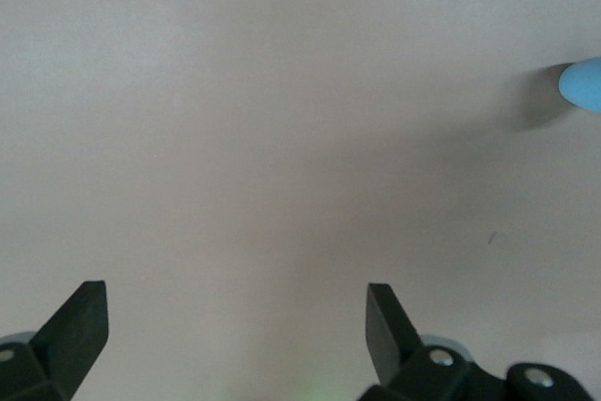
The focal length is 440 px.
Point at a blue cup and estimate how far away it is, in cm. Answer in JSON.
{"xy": [593, 83], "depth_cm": 52.0}
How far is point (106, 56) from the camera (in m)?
0.590
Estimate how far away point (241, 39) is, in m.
0.586
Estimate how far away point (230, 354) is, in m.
0.676
